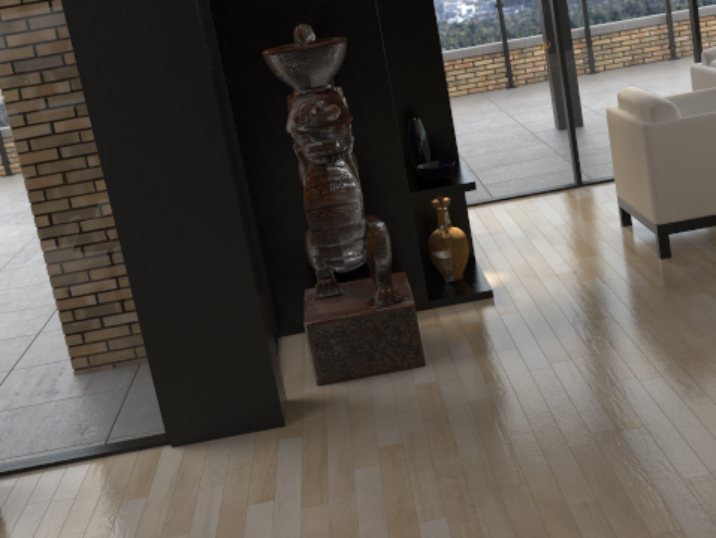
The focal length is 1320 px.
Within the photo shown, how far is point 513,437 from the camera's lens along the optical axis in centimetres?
502

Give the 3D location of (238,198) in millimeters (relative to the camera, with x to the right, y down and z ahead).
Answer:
(-485, -288, 5487)

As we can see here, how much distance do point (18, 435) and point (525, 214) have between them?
14.1 ft

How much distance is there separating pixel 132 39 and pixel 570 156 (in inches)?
193

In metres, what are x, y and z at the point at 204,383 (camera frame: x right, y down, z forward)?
(-0.64, 0.48, 5.58)

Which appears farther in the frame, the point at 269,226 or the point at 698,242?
the point at 698,242

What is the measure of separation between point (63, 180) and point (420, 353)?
69.1 inches

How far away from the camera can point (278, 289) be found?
6.98 meters

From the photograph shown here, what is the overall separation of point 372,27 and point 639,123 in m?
1.57

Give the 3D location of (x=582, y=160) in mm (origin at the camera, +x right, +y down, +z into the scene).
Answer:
(1631, -787, 9549)

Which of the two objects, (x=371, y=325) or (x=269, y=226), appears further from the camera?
(x=269, y=226)

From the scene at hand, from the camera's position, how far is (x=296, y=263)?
6954 mm

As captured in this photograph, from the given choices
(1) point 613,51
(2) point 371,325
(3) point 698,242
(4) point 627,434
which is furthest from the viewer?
(1) point 613,51

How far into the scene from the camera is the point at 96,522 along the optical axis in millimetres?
4982

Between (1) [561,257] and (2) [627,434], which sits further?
(1) [561,257]

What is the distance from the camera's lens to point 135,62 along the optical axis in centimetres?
528

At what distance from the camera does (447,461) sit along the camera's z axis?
491cm

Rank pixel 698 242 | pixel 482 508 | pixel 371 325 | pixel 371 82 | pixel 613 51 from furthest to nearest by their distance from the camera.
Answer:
pixel 613 51 → pixel 698 242 → pixel 371 82 → pixel 371 325 → pixel 482 508

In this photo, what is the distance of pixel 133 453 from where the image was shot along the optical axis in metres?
5.66

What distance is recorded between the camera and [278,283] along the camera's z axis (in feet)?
22.9

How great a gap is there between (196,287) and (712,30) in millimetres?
5331

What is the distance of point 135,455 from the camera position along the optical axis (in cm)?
564

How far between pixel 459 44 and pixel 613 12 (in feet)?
3.66
